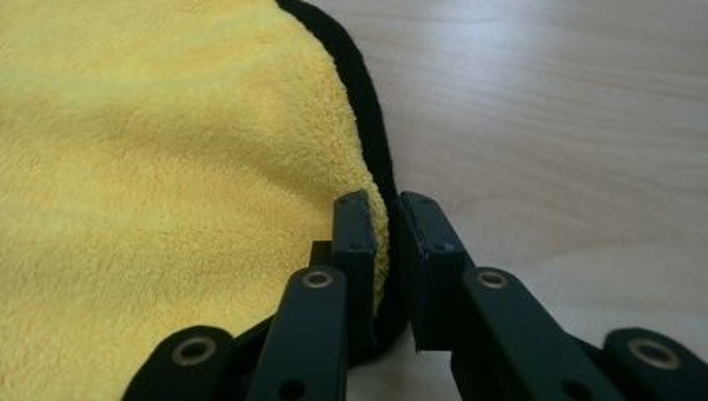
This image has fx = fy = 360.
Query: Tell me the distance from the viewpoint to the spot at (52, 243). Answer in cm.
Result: Approximately 10.8cm.
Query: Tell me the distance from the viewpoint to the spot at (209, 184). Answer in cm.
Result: Approximately 12.5cm.
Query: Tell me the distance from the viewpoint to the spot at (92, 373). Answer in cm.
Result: Approximately 9.2cm.
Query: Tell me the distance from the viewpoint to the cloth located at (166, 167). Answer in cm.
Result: Approximately 12.9cm.
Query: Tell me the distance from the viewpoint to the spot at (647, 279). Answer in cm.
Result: Approximately 11.1cm.
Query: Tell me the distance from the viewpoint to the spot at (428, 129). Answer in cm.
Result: Approximately 13.7cm.
